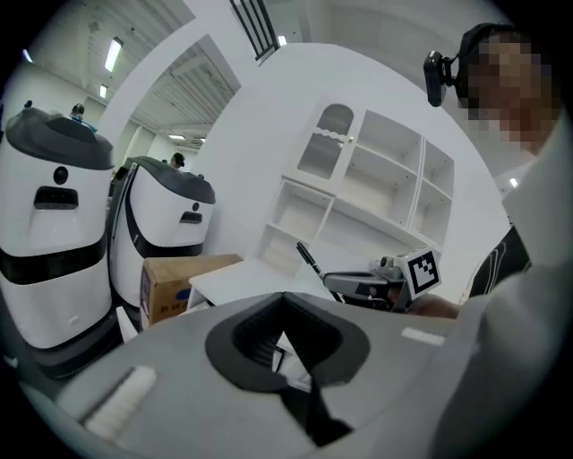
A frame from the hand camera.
Question: What's the straight distance from pixel (181, 213) over to pixel (233, 147)? (in cm)
Answer: 82.9 cm

Question: What is the distance between the camera and pixel (243, 232)? (in cm)
Answer: 100.6 cm

Question: Check whether the distance from the camera to pixel (313, 273) exceeds 40 cm.
Answer: yes

